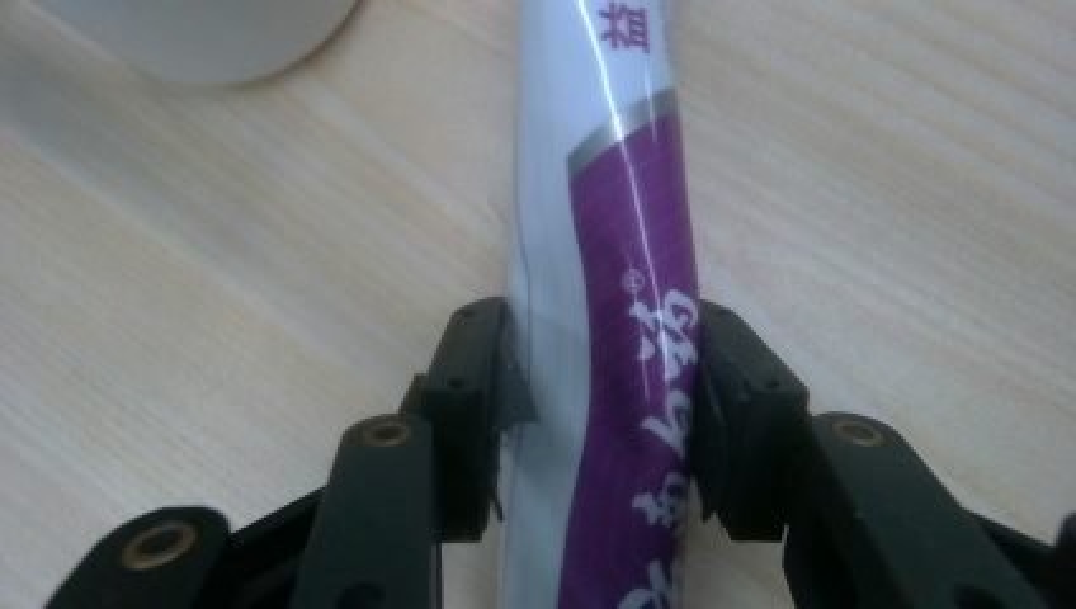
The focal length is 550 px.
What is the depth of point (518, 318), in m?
0.089
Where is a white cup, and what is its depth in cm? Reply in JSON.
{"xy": [191, 41], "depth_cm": 10.8}
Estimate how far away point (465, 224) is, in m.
0.120
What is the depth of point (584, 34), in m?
0.080
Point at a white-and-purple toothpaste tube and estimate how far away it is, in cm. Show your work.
Pixel: (602, 288)
Edges: (510, 301), (697, 308)
Size in pixels = √((697 − 510)² + (308 − 301)²) = 187 px
Physical size ≈ 2.9 cm
Depth = focal length × physical size ÷ size in pixels = 550 × 2.9 ÷ 187 = 8.5 cm
